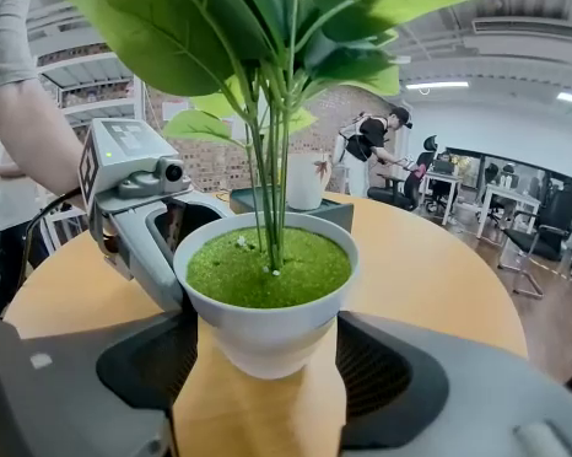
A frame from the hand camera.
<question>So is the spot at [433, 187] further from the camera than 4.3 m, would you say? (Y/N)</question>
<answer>N</answer>
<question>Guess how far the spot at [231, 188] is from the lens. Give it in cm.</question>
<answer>241.3</answer>
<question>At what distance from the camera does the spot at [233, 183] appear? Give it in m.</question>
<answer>2.407</answer>
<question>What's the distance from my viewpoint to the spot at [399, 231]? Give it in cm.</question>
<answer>40.3</answer>
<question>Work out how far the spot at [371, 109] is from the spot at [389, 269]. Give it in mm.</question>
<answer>4502</answer>
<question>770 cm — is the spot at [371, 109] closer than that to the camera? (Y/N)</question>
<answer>Y</answer>
